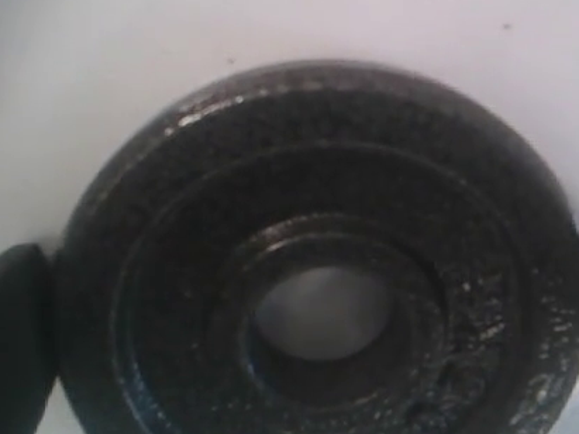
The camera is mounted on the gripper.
Tell me how far into the scene the point at (513, 250) sits, measured from the camera. Answer in a sentence. Answer: That's 4.3 inches.
The point at (490, 275) — depth? Answer in a sentence. Answer: It's roughly 4.4 inches from the lens.
Along the viewing direction, how far away is the point at (530, 375)? Answer in a sentence. Answer: I'd estimate 4.6 inches.
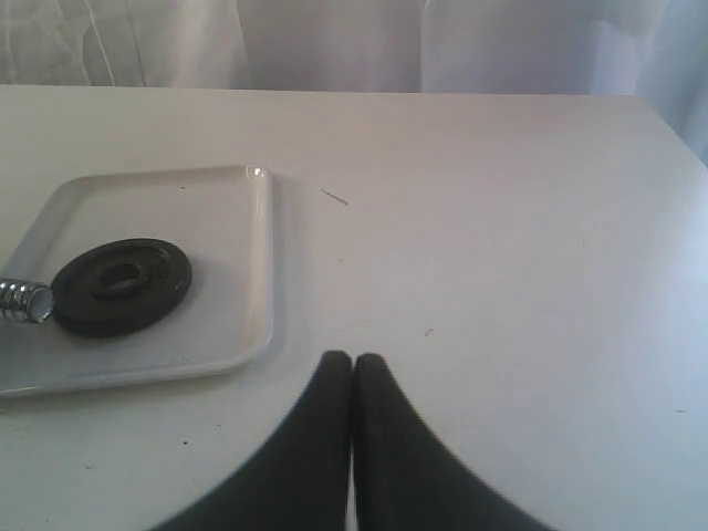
Tell me how far into the scene the point at (158, 76) sits, measured from the camera. Answer in a sentence. Answer: That's 30.6 inches.
The point at (230, 267) — depth? Answer in a sentence. Answer: It's roughly 16.9 inches from the lens.
Along the viewing direction, how far away is the point at (145, 399)? Answer in a sentence. Answer: I'd estimate 13.0 inches.
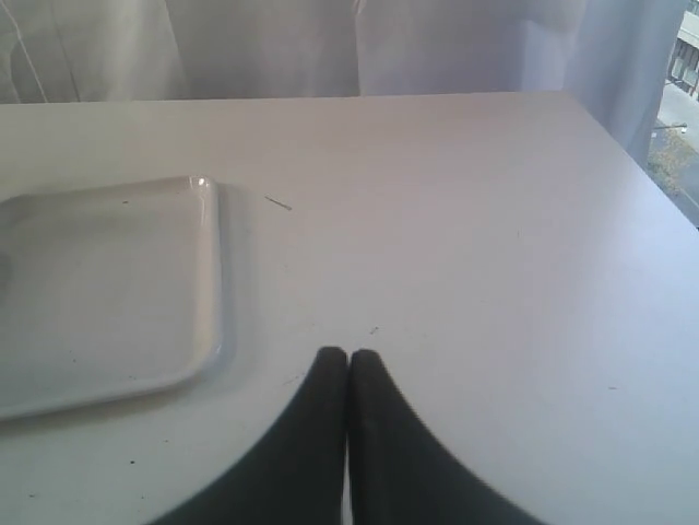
Tell me how far into the scene the point at (540, 335) sits, measured from the camera. Answer in a sentence. Answer: That's 14.2 inches.
The point at (40, 497) — depth? Answer in a sentence. Answer: It's roughly 11.3 inches from the lens.
Along the viewing direction, how far away is the point at (191, 89)? Answer in a sentence. Answer: I'd estimate 29.7 inches.
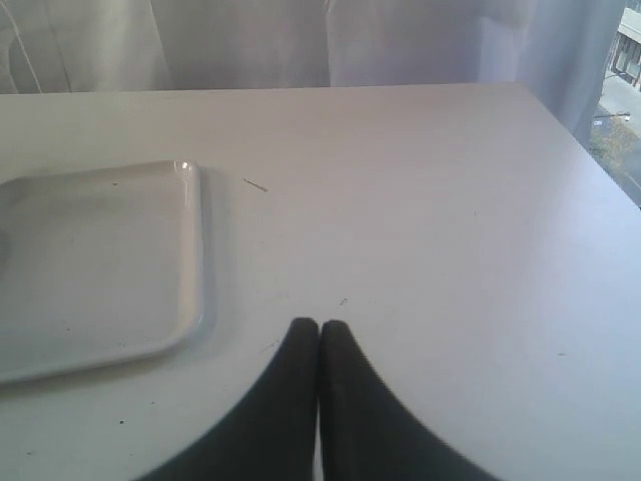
Tell me how far into the scene the point at (135, 440) sits, measured from the camera. Answer in a sentence. Answer: That's 11.4 inches.
The point at (416, 289) — depth? Answer in a sentence. Answer: It's roughly 14.9 inches from the lens.
Along the viewing direction, how far away is the point at (175, 333)? Answer in a sentence. Answer: I'd estimate 13.9 inches.
